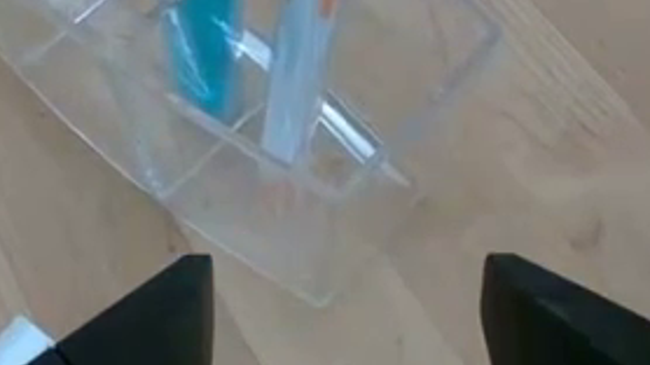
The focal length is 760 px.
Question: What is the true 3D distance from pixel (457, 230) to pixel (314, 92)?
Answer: 64 mm

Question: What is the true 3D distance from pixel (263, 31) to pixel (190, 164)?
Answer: 52 mm

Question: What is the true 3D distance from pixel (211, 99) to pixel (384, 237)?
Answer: 65 mm

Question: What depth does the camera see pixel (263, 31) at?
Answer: 246 mm

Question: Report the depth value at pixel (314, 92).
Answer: 191 mm

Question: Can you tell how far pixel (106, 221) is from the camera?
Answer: 219 mm

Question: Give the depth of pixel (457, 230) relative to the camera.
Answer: 224 mm

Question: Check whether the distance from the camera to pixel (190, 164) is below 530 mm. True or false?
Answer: true

